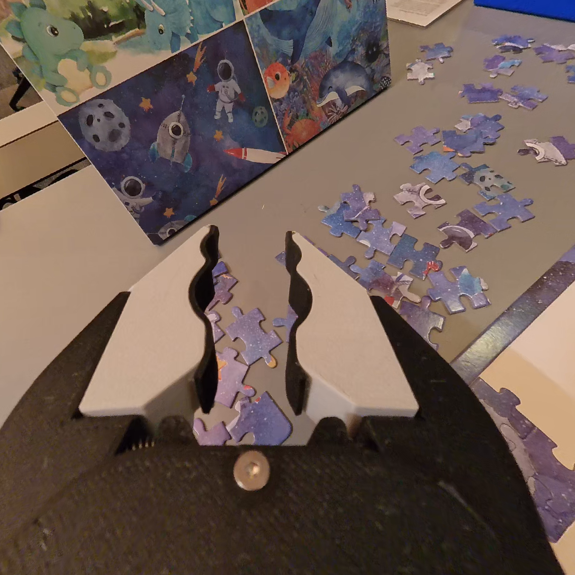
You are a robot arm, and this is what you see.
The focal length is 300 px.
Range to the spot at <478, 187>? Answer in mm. 259
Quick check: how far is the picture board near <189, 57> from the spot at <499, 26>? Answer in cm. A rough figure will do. 39
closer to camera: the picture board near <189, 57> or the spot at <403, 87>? picture board near <189, 57>
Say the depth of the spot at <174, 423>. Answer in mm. 61
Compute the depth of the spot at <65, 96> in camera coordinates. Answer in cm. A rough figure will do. 16
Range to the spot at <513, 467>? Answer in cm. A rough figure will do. 6
